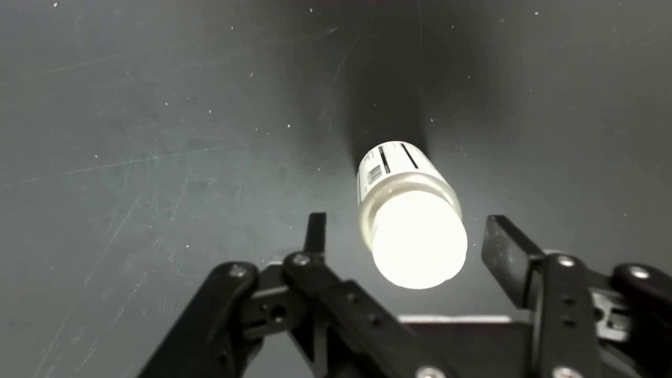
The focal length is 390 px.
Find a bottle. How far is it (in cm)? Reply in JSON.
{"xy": [412, 216], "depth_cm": 16.5}
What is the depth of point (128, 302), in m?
0.30
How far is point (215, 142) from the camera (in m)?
0.26
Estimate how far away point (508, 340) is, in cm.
8.9
